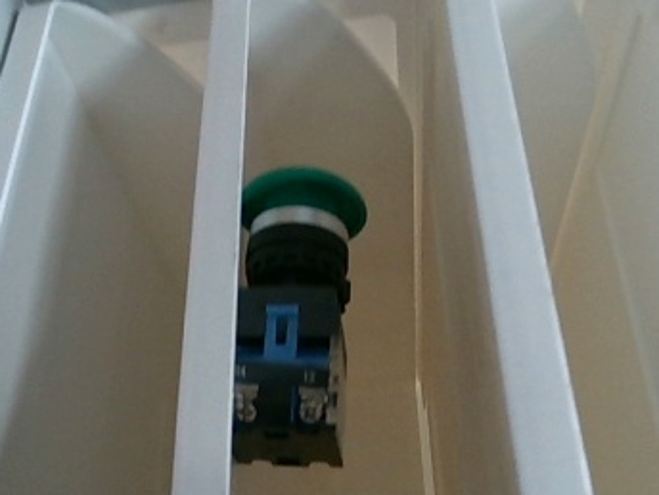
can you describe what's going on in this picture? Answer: a push button with a dark electrical block under it is sitting in a narrow slot between pale dividers. the slots on either side look empty in the parts that show. the picture is a bit soft and grainy.
What is the depth value of the point near <200, 430>? Answer: 15.4cm
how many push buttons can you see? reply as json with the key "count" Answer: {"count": 1}
Which one's further back, the point at <456, 457> or the point at <615, 167>? Answer: the point at <615, 167>
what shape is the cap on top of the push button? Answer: it's round and wide, like a mushroom head.
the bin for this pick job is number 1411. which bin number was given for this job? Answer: bin 1411
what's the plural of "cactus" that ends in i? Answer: cacti
What's the camera depth reading for the green button near <297, 327>? Answer: 18.2cm
